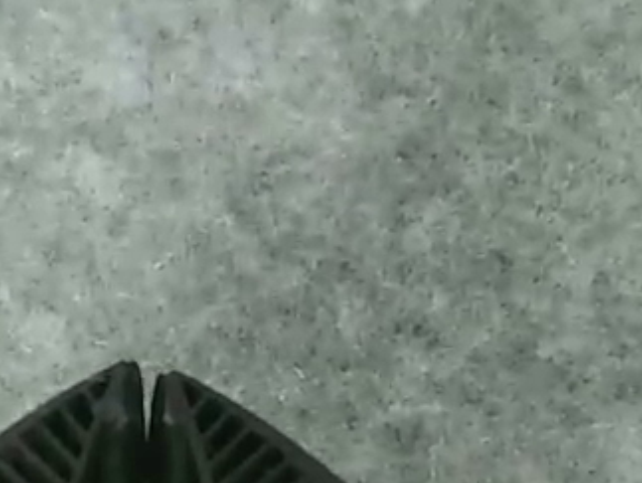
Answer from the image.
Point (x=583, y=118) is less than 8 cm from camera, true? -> no
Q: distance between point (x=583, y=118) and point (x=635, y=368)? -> approximately 4.6 cm
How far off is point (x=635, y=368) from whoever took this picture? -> approximately 16.9 cm
